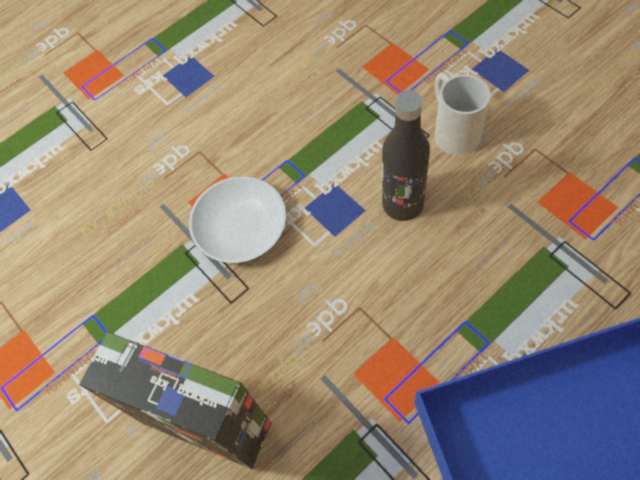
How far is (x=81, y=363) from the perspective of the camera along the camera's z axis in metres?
0.875

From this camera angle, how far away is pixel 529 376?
814 millimetres

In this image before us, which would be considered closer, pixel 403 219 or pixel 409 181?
pixel 409 181

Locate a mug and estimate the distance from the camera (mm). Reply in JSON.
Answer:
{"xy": [458, 125], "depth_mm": 908}

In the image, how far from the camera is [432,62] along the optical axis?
105.5 centimetres

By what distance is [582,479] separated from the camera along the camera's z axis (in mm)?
756

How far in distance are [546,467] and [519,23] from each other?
69.8cm

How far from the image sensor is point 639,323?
796mm

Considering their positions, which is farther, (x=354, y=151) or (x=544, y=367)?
(x=354, y=151)

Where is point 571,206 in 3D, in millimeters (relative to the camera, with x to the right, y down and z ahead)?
(353, -47, 918)

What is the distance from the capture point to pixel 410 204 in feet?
2.915

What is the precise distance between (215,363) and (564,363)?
445 millimetres

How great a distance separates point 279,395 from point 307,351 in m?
0.067

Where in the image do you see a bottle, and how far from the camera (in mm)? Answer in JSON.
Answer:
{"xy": [405, 160], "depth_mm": 799}

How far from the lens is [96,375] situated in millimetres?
656

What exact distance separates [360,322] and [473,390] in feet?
0.547

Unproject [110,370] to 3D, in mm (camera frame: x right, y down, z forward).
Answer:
(-210, 131, 657)

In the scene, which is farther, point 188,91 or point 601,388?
point 188,91

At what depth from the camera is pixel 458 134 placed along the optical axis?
0.926 meters
